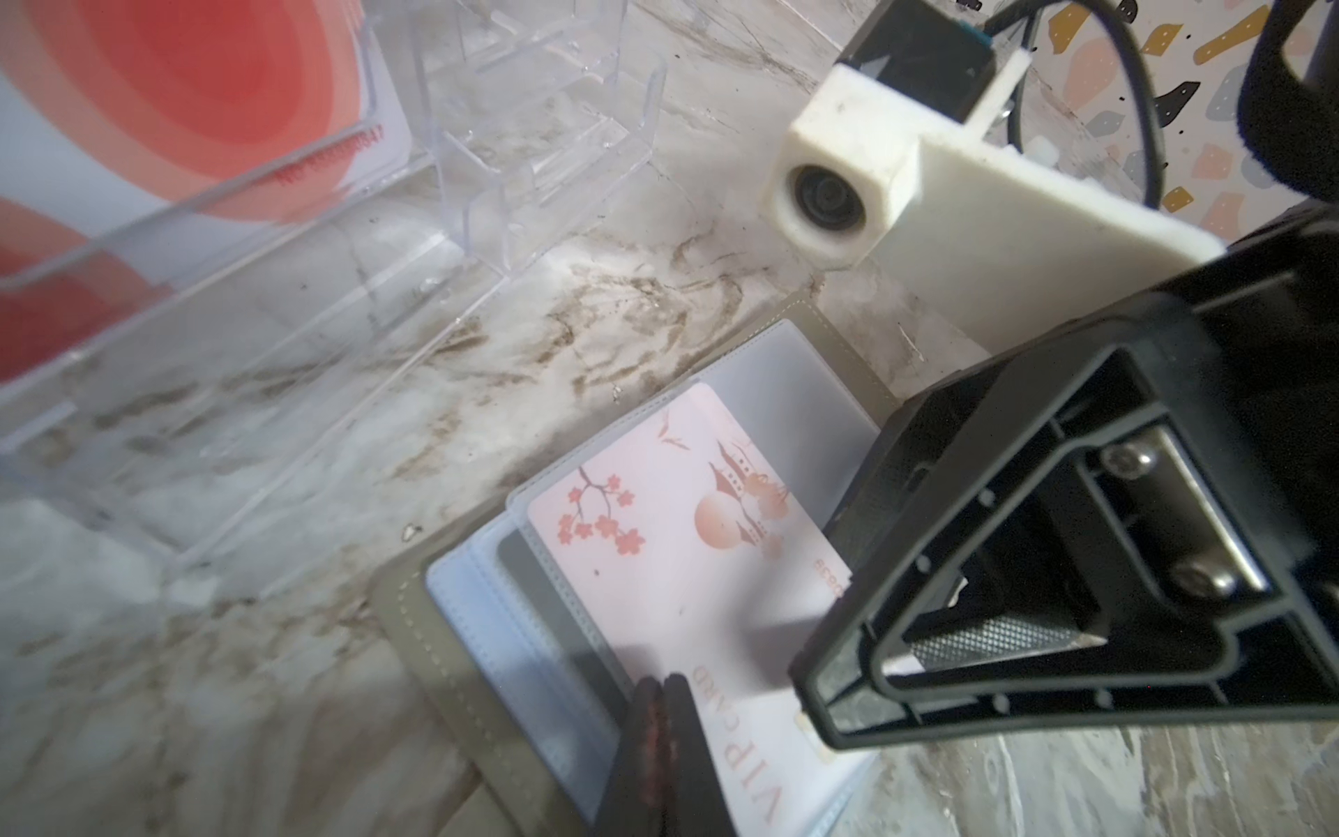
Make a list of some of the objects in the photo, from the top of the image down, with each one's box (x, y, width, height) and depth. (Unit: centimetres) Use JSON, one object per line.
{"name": "beige card holder", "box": [370, 294, 528, 543], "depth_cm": 9.0}
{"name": "pink VIP card", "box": [527, 383, 340, 452], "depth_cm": 10.4}

